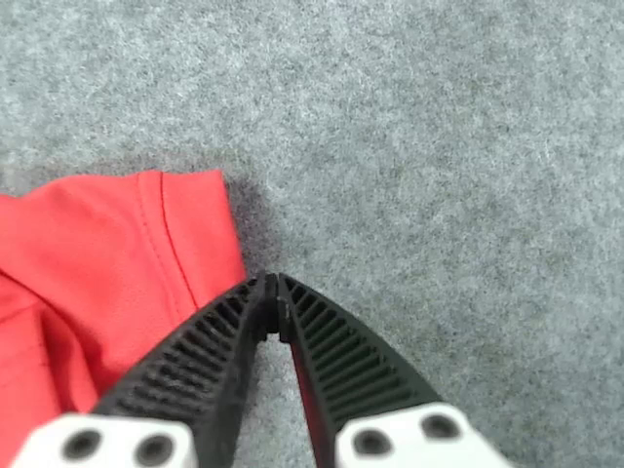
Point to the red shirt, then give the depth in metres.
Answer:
[107,253], 0.143 metres

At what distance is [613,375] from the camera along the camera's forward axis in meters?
0.162

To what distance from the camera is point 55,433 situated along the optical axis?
7.2cm

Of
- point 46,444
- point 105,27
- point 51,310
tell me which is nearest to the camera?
point 46,444

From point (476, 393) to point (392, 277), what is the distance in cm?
5.0

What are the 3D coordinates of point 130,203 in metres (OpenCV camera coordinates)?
(-0.056, -0.008, 0.141)

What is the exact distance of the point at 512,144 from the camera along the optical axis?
0.551 feet

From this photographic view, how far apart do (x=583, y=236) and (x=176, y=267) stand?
0.147 meters

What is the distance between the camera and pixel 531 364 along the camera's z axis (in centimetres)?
16.1

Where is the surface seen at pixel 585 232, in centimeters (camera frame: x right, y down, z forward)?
(10.4, 0.1, 16.6)

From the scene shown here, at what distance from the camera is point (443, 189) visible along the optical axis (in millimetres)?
164

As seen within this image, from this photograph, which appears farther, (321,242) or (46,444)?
(321,242)

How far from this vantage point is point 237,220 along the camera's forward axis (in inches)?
6.30

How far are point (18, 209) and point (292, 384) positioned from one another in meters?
0.107

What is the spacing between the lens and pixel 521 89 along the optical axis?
170 millimetres

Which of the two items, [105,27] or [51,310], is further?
[105,27]

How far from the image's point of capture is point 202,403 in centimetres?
8.3

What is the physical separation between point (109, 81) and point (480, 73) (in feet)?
0.454
